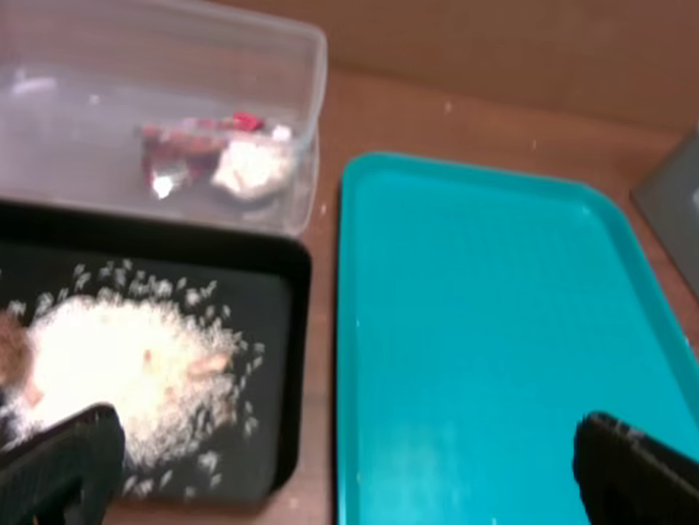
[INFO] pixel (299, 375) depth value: 30.9 centimeters
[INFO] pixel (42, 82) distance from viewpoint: 47.2 centimeters
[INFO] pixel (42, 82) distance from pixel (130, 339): 31.8 centimeters
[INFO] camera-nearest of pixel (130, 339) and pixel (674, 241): Pixel (130, 339)
